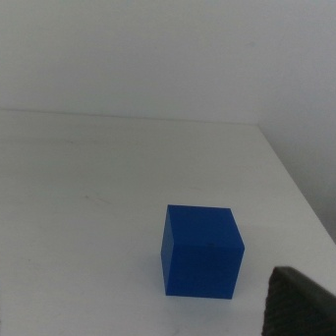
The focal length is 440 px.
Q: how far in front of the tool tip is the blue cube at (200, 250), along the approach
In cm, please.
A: Approximately 17.8cm.
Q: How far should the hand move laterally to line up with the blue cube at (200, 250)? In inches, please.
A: My estimate is 2.2in to the right.
